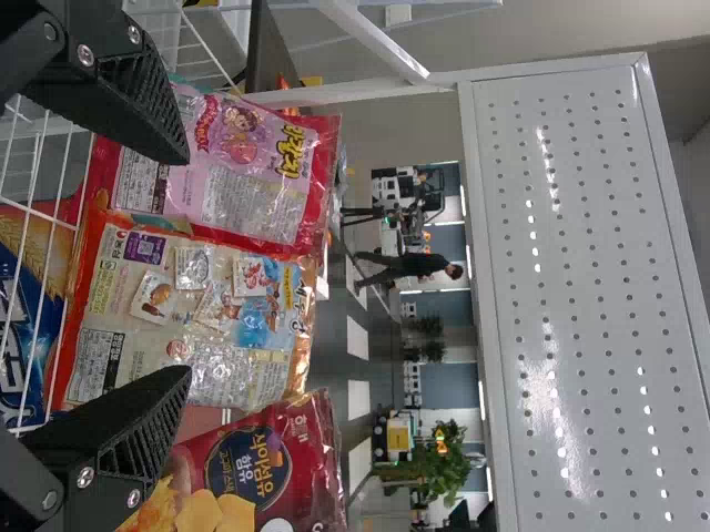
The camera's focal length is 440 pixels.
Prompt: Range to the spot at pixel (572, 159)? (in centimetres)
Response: About 41.9 centimetres

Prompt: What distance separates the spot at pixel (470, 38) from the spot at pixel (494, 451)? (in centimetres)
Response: About 204.1 centimetres

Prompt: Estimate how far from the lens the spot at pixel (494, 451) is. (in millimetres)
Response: About 365 millimetres

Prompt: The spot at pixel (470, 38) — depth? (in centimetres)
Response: About 197.8 centimetres

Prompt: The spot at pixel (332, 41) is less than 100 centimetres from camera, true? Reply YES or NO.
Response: NO

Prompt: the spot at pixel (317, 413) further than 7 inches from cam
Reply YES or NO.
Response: YES

